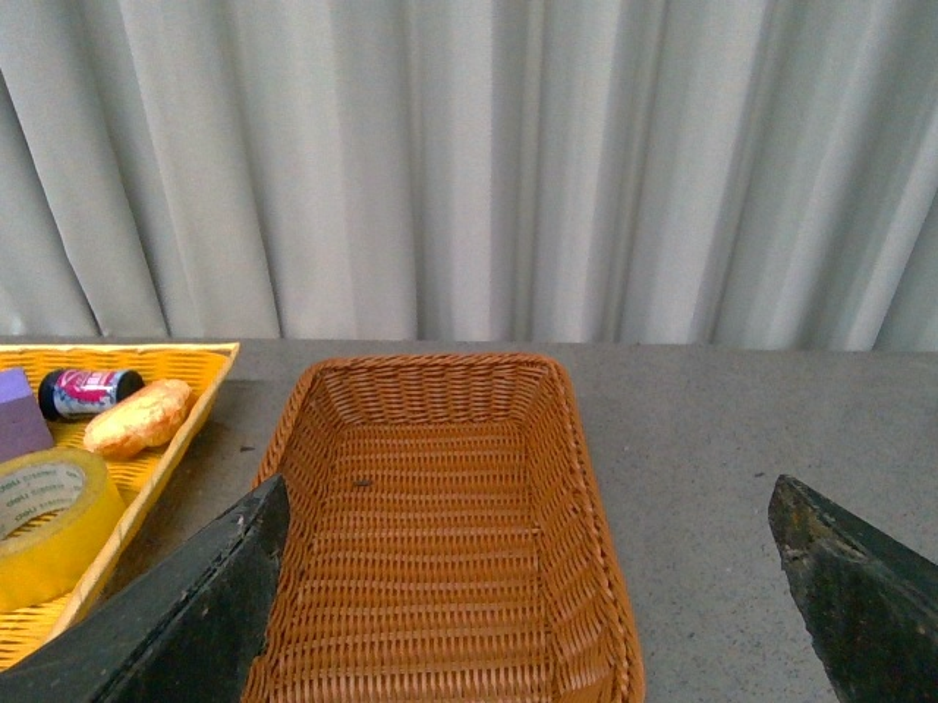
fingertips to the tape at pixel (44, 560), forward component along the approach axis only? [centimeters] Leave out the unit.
18.5
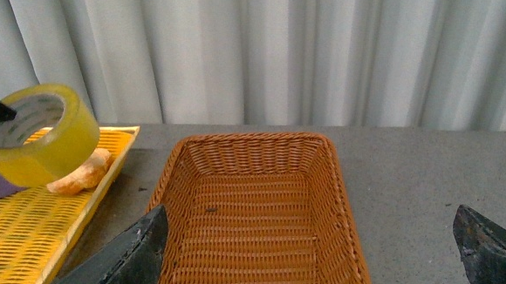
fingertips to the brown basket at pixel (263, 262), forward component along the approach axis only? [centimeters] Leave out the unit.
19.8
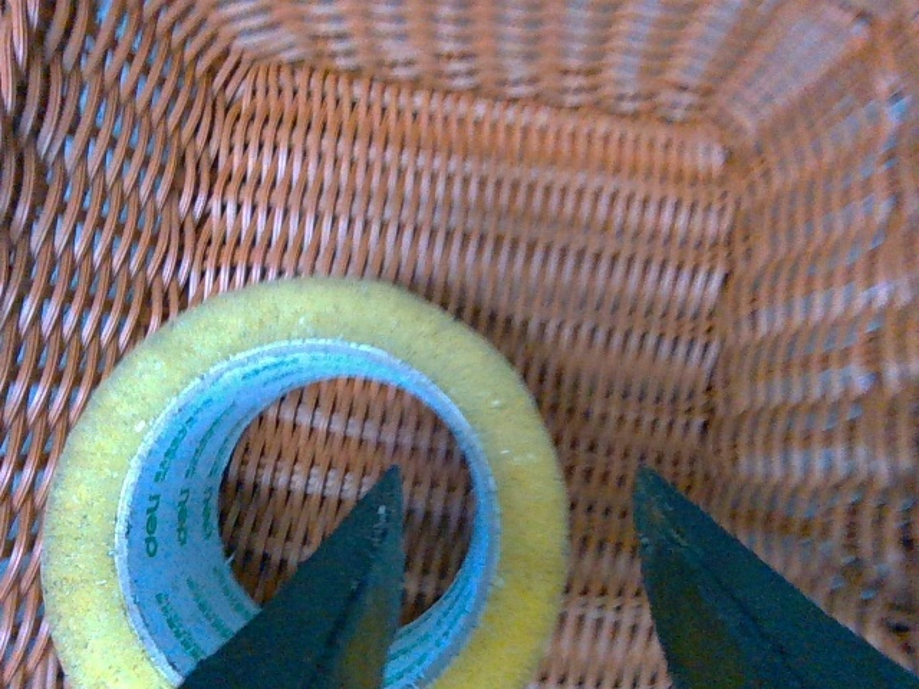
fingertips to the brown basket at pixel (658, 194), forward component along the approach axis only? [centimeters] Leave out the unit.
10.7
